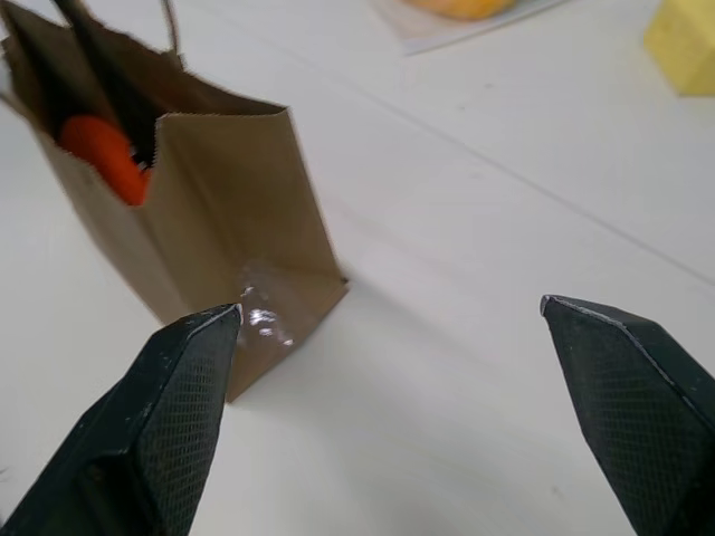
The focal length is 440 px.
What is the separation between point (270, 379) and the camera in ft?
0.854

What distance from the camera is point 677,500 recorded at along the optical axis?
6.2 cm

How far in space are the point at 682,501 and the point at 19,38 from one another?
274 mm

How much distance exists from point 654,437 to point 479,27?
501 millimetres

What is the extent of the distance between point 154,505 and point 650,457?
0.244ft

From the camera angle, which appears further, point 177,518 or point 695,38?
point 695,38

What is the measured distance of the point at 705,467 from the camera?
0.188 feet

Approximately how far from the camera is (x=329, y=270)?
0.277 m

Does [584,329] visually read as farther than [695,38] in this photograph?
No

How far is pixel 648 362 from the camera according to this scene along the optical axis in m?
0.067

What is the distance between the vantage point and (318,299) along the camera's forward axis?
27.9 cm

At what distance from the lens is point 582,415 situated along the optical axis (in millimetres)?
86

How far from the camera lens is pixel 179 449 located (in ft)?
0.224

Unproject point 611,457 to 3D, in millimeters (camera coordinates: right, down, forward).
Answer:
(46, 33, 76)

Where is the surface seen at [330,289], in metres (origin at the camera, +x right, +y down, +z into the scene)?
(-0.014, 0.014, 0.283)

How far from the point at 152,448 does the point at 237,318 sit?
0.139 ft

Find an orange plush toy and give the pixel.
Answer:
[99,158]

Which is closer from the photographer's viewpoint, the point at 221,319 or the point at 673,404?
the point at 673,404
